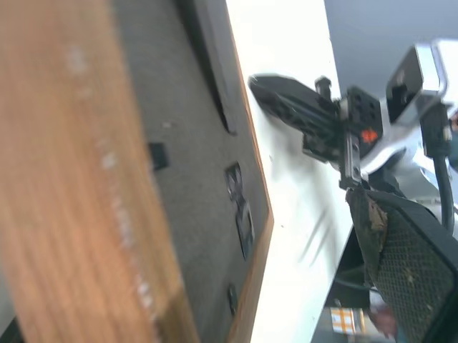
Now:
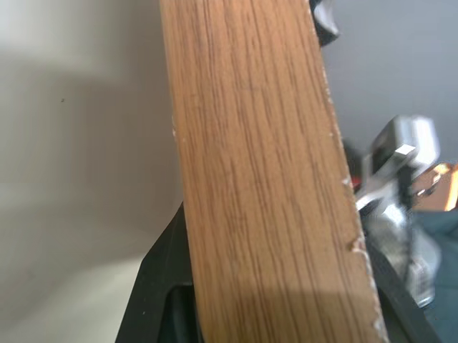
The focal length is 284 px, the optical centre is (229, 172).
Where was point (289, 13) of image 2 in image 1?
out of view
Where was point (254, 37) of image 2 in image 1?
out of view
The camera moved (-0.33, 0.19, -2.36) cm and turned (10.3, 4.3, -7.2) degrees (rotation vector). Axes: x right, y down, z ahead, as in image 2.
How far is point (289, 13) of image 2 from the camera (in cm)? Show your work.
Match in image 1: out of view, so can't triangulate
Depth ≈ 6.1 cm
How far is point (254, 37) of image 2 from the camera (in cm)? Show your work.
Match in image 1: out of view, so can't triangulate
Depth ≈ 6.0 cm
